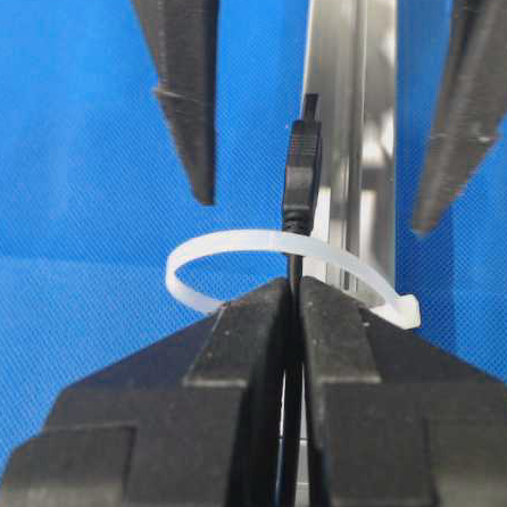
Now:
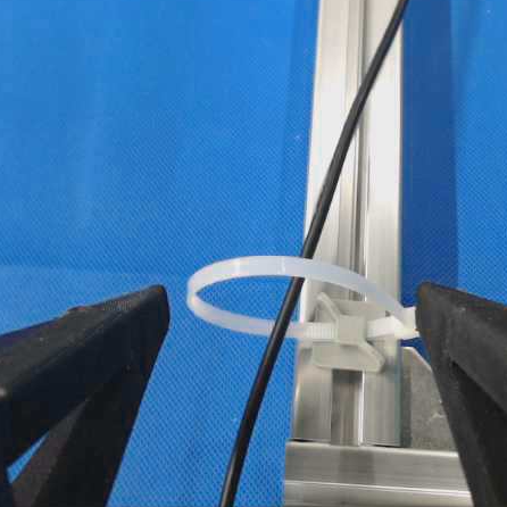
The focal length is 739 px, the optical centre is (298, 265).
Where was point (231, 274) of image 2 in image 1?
[212, 249]
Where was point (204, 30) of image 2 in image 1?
hidden
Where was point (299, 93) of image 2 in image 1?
[289, 83]
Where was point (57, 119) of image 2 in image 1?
[35, 106]
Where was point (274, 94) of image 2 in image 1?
[263, 83]
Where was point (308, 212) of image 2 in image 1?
hidden
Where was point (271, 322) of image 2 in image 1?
hidden
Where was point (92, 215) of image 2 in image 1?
[69, 204]
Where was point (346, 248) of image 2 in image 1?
[336, 237]
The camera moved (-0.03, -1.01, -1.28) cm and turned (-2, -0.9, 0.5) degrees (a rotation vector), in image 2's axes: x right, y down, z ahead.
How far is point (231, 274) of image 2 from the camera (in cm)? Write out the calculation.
In image 1: (212, 249)
Lens distortion: small
Without the rotation = (212, 249) rotated by (2, 0.9, -0.5) degrees = (223, 224)
Parallax in y = 224 - 274 = -50 px
Pixels from centre = 224 - 265 = -41 px
Depth = (focal length × move down - pixels from centre × move ahead) / parallax = (739 × (-1.01) - (-41) × (-1.28)) / (-50) = (-746.39 - 52.48) / (-50) = -798.87 / (-50) = 16.0 cm
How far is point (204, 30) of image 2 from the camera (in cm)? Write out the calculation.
In image 1: hidden, so can't triangulate
Depth ≈ 27.8 cm
